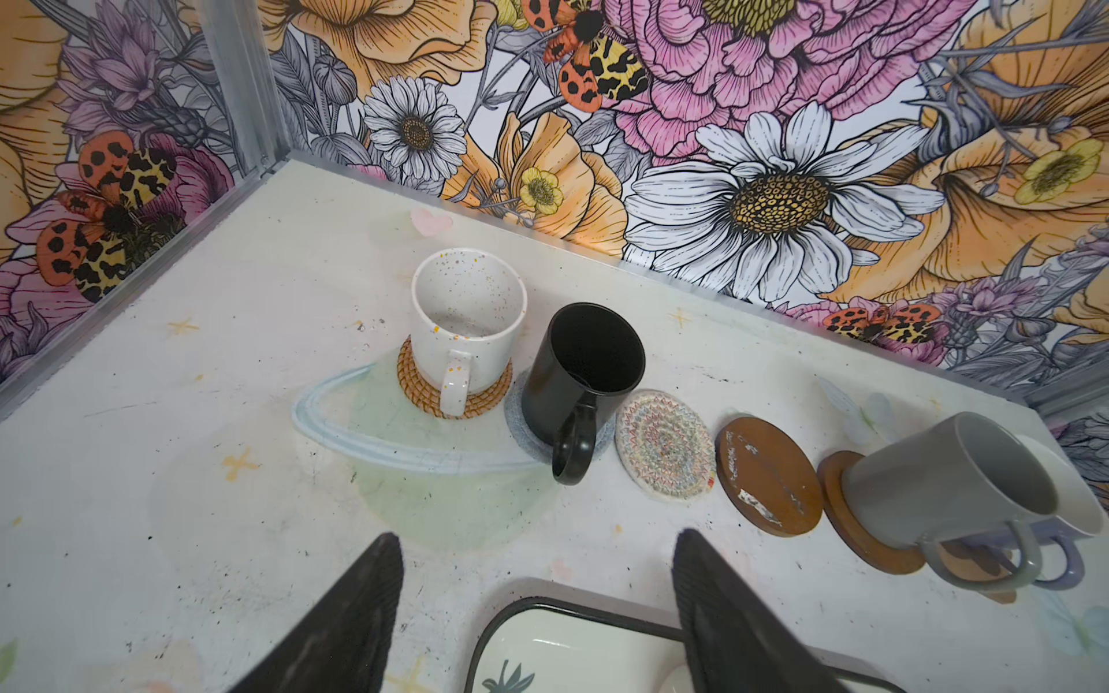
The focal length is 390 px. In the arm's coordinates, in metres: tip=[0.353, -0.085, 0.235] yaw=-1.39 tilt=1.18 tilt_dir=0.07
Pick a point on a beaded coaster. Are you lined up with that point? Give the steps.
Beaded coaster: pixel (664, 441)
Spot straight below the gripper: (452, 640)
Error right in the picture: about 0.183 m
Error up in the picture: about 0.147 m
Picture right, in the arm's axes = (cos(yaw), sin(yaw)) = (cos(-1.39), sin(-1.39)) = (0.180, -0.984)
Picture up, in the arm's axes = (-sin(yaw), cos(yaw)) = (0.984, 0.180)
Move = error right * picture right + error up * picture up = 0.183 * (0.180, -0.984) + 0.147 * (0.984, 0.180) = (0.178, -0.154) m
Goal = tip + move = (0.353, -0.085) + (0.178, -0.154) = (0.531, -0.239) m
Length of the move = sqrt(0.178^2 + (-0.154)^2) = 0.235 m
Lined up (within 0.02 m)? 0.235 >= 0.02, so no
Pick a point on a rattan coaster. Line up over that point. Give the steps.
Rattan coaster: pixel (421, 393)
Spot straight below the gripper: (452, 640)
Error right in the picture: about -0.050 m
Error up in the picture: about 0.165 m
Picture right, in the arm's axes = (cos(yaw), sin(yaw)) = (cos(-1.39), sin(-1.39)) = (0.180, -0.984)
Picture up, in the arm's axes = (-sin(yaw), cos(yaw)) = (0.984, 0.180)
Move = error right * picture right + error up * picture up = -0.050 * (0.180, -0.984) + 0.165 * (0.984, 0.180) = (0.153, 0.079) m
Goal = tip + move = (0.353, -0.085) + (0.153, 0.079) = (0.506, -0.006) m
Length of the move = sqrt(0.153^2 + 0.079^2) = 0.172 m
Lined up before the move (within 0.02 m)? 0.172 >= 0.02, so no
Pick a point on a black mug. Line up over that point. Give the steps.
Black mug: pixel (591, 328)
Spot straight below the gripper: (452, 640)
Error right in the picture: about 0.083 m
Error up in the picture: about 0.199 m
Picture right, in the arm's axes = (cos(yaw), sin(yaw)) = (cos(-1.39), sin(-1.39)) = (0.180, -0.984)
Picture up, in the arm's axes = (-sin(yaw), cos(yaw)) = (0.984, 0.180)
Move = error right * picture right + error up * picture up = 0.083 * (0.180, -0.984) + 0.199 * (0.984, 0.180) = (0.211, -0.046) m
Goal = tip + move = (0.353, -0.085) + (0.211, -0.046) = (0.564, -0.131) m
Length of the move = sqrt(0.211^2 + (-0.046)^2) = 0.216 m
Lined up before the move (within 0.02 m)? 0.216 >= 0.02, so no
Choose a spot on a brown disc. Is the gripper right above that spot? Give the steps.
Brown disc: pixel (764, 470)
Spot straight below the gripper: (452, 640)
Error right in the picture: about 0.284 m
Error up in the picture: about 0.127 m
Picture right, in the arm's axes = (cos(yaw), sin(yaw)) = (cos(-1.39), sin(-1.39)) = (0.180, -0.984)
Picture up, in the arm's axes = (-sin(yaw), cos(yaw)) = (0.984, 0.180)
Move = error right * picture right + error up * picture up = 0.284 * (0.180, -0.984) + 0.127 * (0.984, 0.180) = (0.176, -0.257) m
Goal = tip + move = (0.353, -0.085) + (0.176, -0.257) = (0.529, -0.342) m
Length of the move = sqrt(0.176^2 + (-0.257)^2) = 0.311 m
Lined up (within 0.02 m)? 0.311 >= 0.02, so no
